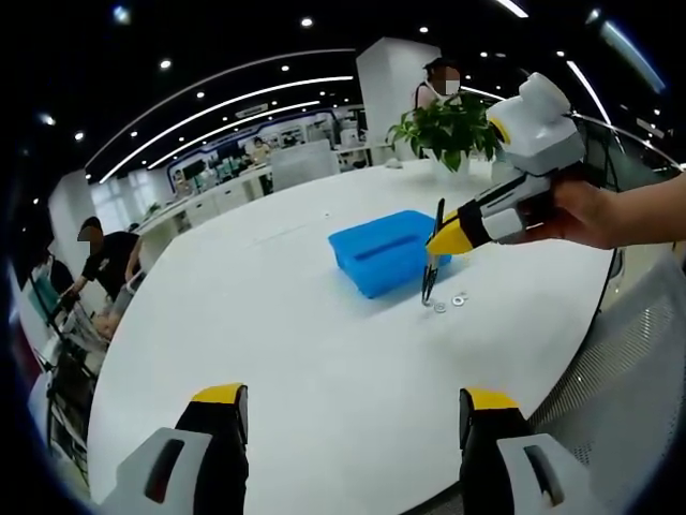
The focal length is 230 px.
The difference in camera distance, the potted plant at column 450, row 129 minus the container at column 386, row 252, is 112mm.
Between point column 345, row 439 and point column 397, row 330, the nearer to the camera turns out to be point column 345, row 439.
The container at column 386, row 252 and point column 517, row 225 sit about 255mm from each other.
